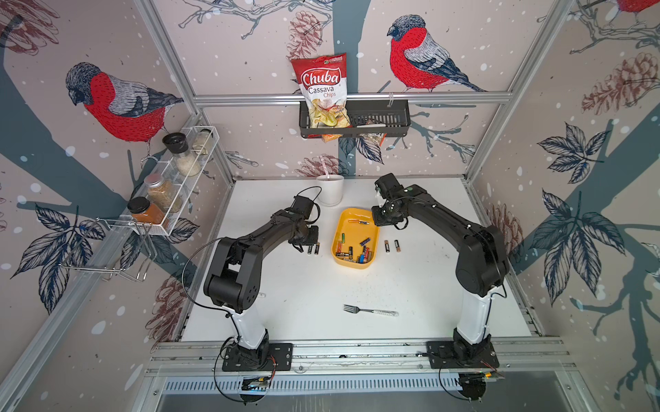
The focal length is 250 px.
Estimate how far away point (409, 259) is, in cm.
96.8
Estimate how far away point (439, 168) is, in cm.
125.3
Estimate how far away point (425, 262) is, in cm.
94.9
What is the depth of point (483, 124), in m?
1.096
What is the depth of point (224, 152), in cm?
116.3
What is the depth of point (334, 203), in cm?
111.3
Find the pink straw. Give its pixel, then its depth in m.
(325, 170), 1.100 m
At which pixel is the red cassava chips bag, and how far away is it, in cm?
(326, 97), 86.0 cm
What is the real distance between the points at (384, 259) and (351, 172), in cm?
48.2
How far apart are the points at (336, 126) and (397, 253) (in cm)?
53.2
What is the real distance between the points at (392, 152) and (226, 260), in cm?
91.8
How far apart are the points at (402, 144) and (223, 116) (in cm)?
79.3
